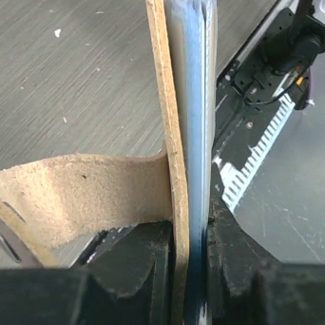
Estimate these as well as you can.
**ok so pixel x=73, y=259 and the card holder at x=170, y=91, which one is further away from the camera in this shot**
The more distant is pixel x=73, y=259.

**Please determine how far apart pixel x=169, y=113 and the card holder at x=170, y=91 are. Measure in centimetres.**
It's about 0.5 cm.

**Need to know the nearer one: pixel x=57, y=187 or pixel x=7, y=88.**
Looks like pixel x=57, y=187.

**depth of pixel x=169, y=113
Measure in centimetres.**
9.7 cm.

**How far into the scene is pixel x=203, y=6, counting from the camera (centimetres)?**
Looks like 9.5 cm.

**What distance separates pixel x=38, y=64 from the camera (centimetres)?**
It's about 48.2 cm away.

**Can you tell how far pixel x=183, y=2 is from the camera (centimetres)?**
Estimated at 9.2 cm.

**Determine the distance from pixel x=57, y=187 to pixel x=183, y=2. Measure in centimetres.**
Approximately 6.4 cm.

